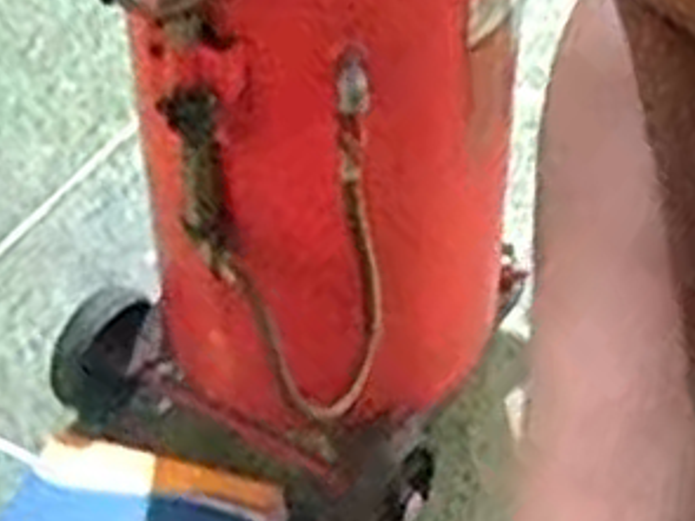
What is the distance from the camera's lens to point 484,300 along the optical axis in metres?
1.660

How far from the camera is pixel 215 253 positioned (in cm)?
137.6

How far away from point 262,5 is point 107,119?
3.250ft

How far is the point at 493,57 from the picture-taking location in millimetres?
1381

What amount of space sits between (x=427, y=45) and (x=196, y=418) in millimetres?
562

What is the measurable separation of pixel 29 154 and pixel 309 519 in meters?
0.747

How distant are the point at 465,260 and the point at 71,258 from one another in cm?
54.5

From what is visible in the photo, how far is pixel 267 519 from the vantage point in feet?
5.212

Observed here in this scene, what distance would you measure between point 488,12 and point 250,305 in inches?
13.41

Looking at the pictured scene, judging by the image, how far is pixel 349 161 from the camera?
4.285 feet

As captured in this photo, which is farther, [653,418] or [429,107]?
[429,107]

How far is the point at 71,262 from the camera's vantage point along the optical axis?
6.176ft

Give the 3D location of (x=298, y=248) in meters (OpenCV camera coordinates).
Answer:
(-0.044, -0.010, 1.383)

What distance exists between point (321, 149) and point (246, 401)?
32.5 cm

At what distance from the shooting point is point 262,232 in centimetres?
136.5

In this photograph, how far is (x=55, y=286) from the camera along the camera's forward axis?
1830 millimetres

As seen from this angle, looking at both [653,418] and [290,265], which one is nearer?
[653,418]

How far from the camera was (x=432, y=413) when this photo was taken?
1.664 m

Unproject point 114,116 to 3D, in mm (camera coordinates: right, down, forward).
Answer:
(-328, -202, 2189)

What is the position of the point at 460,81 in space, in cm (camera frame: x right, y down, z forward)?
(9.9, -15.6, 134.4)
